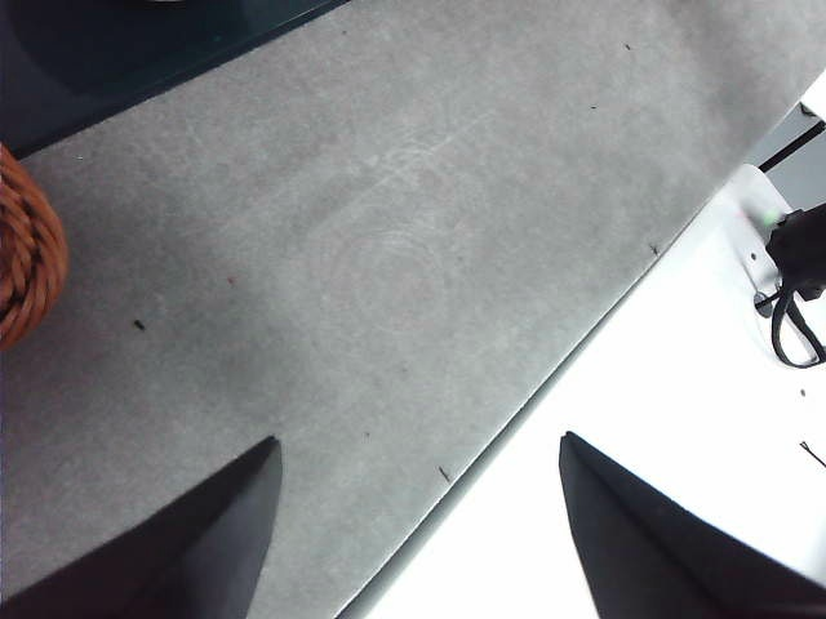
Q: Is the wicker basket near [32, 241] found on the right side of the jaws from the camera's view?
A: no
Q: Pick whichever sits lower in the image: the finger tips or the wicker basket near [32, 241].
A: the finger tips
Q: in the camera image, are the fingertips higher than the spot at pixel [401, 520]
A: yes
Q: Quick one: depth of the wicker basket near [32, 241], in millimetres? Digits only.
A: 185
